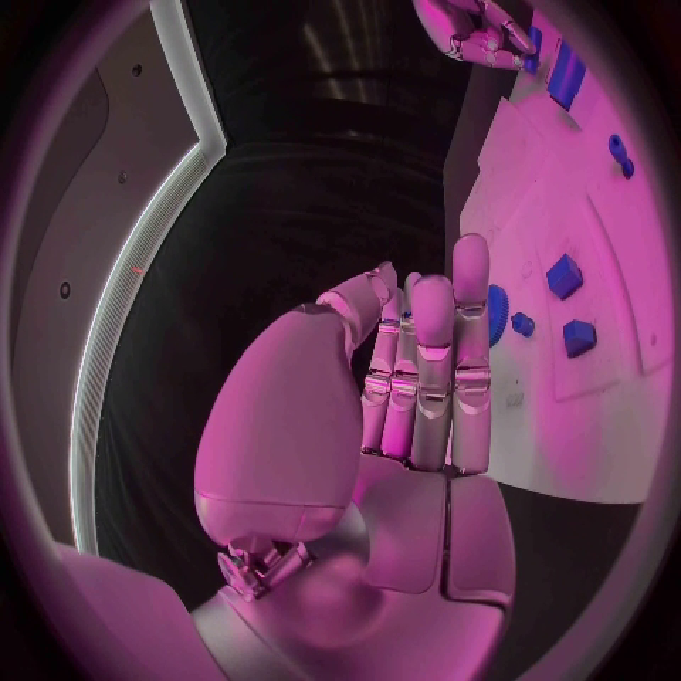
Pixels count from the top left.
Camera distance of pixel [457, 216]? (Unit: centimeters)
It's roughly 34 centimeters from the lens.
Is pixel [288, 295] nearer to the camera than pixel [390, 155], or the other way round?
Pixel [288, 295] is in front.
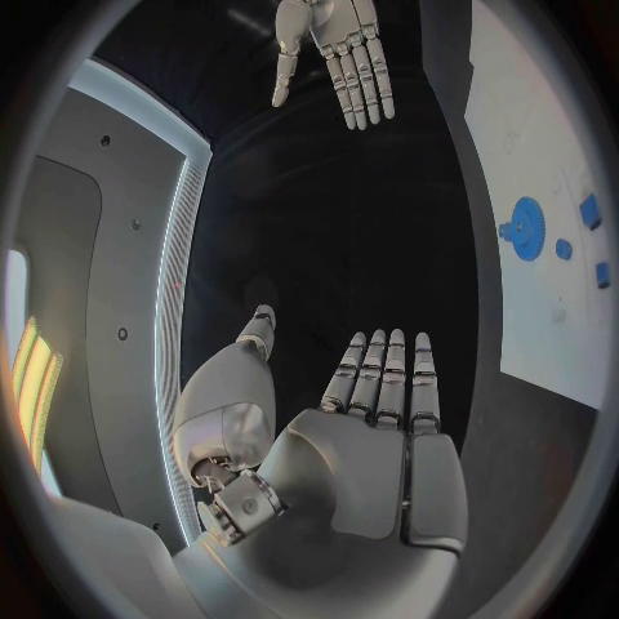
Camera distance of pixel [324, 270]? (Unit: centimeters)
It's roughly 66 centimeters from the lens.
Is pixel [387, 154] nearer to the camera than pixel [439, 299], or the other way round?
Pixel [439, 299] is in front.
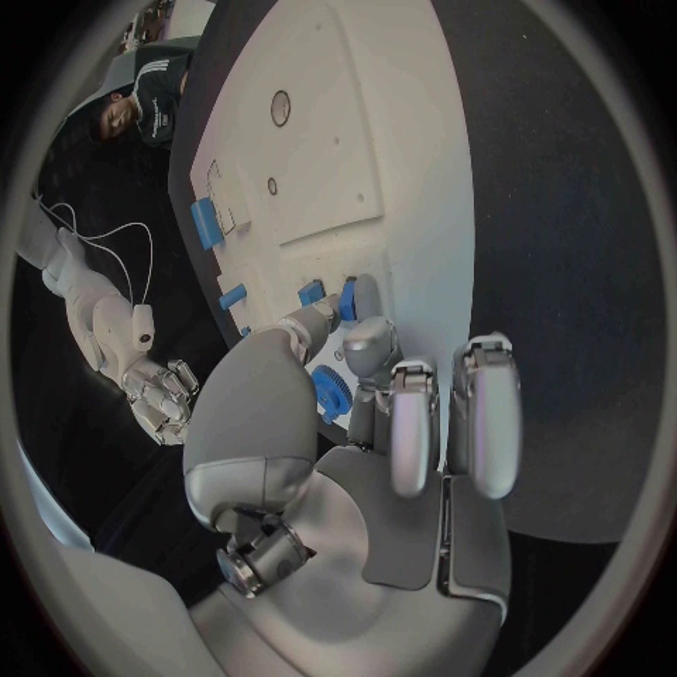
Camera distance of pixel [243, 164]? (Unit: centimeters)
It's roughly 14 centimeters from the lens.
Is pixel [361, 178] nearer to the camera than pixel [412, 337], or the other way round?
Pixel [361, 178] is in front.
